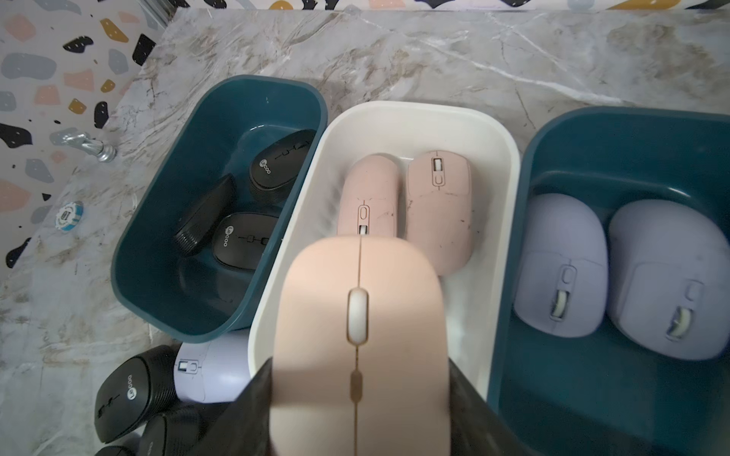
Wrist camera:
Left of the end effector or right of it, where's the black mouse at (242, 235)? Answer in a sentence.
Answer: Compared with the jaws, the black mouse at (242, 235) is off to the left.
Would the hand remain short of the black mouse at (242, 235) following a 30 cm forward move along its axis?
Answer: no
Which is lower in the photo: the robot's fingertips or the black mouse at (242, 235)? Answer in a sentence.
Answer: The robot's fingertips are lower in the photo.
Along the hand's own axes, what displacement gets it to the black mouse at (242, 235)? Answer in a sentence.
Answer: Move the gripper 12.0 cm to the left, 3.4 cm down and 16.3 cm forward.
